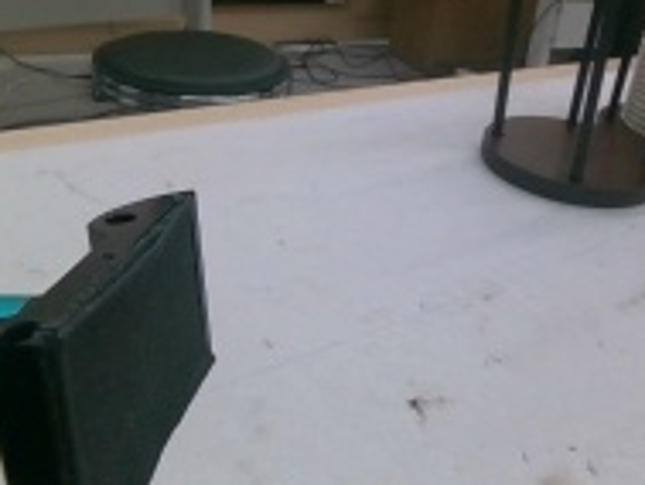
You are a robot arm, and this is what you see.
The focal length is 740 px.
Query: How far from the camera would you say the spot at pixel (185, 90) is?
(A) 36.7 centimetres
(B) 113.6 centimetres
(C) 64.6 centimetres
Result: B
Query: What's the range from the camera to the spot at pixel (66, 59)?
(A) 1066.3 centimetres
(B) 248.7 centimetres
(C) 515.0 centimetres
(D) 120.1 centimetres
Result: B
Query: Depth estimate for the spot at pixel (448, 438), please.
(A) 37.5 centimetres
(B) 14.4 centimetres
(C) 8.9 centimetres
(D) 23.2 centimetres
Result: D
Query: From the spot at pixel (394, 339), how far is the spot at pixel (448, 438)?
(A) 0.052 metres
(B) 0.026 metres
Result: A
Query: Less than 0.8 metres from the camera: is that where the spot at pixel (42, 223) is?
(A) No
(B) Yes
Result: B
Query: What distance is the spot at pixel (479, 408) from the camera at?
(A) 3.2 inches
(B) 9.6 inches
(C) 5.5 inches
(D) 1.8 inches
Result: B
